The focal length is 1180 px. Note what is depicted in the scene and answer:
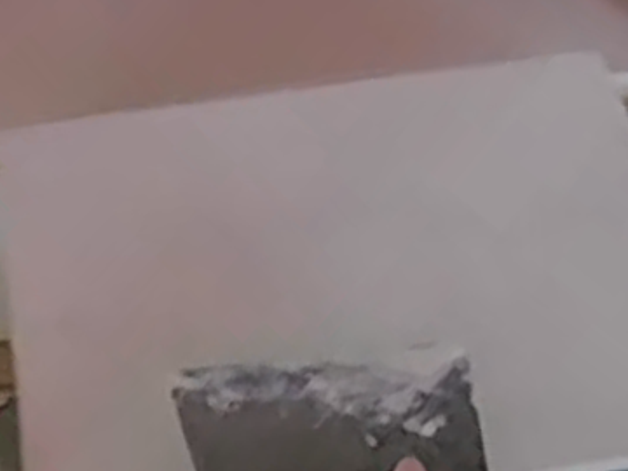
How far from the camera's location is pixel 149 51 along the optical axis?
104.3 centimetres

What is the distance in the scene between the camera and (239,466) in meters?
0.47

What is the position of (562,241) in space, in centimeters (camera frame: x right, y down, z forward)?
(11.9, 0.3, 58.9)

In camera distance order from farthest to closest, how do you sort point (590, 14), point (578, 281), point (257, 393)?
point (590, 14), point (578, 281), point (257, 393)

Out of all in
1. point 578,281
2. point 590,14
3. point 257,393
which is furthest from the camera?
point 590,14

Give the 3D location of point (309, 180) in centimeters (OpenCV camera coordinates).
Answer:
(-0.2, -2.9, 62.3)

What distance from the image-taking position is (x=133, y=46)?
1.03 metres

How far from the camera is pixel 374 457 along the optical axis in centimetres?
48.9

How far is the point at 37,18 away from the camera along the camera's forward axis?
100.2 centimetres

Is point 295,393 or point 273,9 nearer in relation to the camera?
point 295,393

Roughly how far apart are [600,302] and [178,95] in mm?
574

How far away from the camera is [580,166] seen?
0.60 meters

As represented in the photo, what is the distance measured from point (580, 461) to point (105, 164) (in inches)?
10.83

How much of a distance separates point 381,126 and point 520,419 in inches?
6.46

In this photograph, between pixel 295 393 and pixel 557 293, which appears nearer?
pixel 295 393

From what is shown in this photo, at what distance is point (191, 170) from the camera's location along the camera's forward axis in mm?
622

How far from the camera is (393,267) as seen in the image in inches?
23.92

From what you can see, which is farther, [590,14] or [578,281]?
[590,14]

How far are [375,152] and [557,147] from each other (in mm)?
90

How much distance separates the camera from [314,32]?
1022mm

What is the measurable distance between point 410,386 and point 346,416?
0.105ft

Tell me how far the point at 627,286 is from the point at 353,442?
167mm

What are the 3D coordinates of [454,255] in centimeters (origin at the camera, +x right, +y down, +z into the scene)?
(6.9, 1.0, 60.4)
